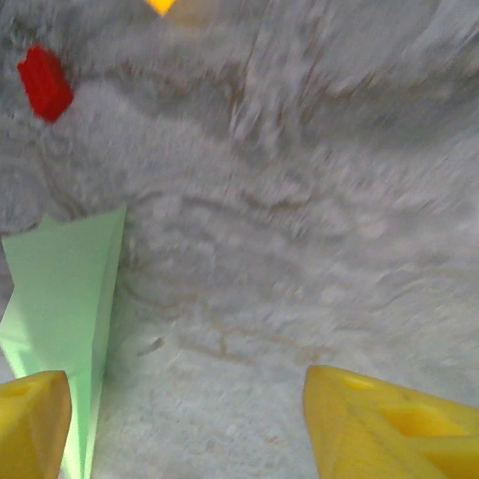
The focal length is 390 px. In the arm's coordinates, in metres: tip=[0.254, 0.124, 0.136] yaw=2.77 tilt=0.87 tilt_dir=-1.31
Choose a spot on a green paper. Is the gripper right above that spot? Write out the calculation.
Green paper: pixel (54, 328)
Spot straight below the gripper: (329, 354)
Gap right in the picture ~ -0.194 m
Gap up in the picture ~ 0.016 m
Picture right, in the arm's axes = (cos(yaw), sin(yaw)) = (cos(2.77), sin(2.77)) = (-0.932, 0.363)
Picture up, in the arm's axes = (-sin(yaw), cos(yaw)) = (-0.363, -0.932)
Move = gap right * picture right + gap up * picture up = -0.194 * (-0.932, 0.363) + 0.016 * (-0.363, -0.932) = (0.175, -0.085) m
New position = tip + move = (0.254, 0.124) + (0.175, -0.085) = (0.429, 0.039) m
Length of the move = sqrt(0.175**2 + (-0.085)**2) = 0.195 m
Lined up (within 0.02 m)? 0.195 >= 0.02, so no
